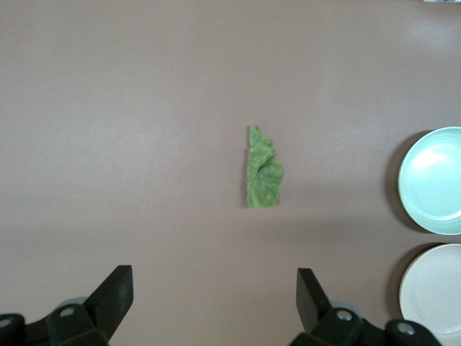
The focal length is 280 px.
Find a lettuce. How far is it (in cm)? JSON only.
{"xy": [264, 179], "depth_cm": 51.0}
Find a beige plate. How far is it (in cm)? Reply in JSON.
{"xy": [436, 289], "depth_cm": 53.1}
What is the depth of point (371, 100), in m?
0.522
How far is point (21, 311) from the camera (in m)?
0.509
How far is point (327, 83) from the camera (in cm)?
51.7
